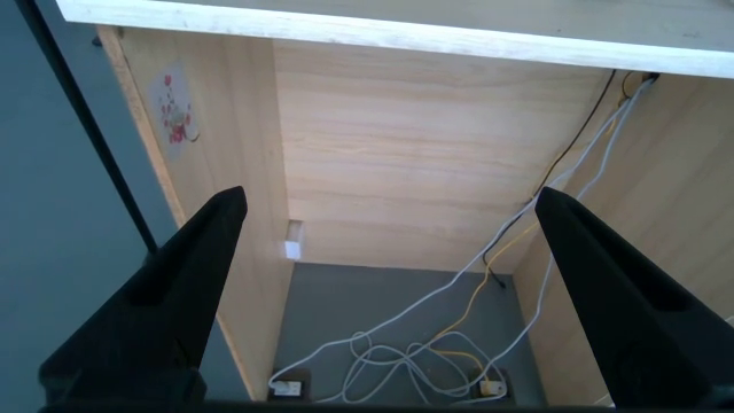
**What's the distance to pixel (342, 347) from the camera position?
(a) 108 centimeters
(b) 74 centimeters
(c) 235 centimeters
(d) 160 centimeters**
a

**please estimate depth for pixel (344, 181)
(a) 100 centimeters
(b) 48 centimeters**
a

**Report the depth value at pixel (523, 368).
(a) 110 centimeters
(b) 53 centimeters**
a

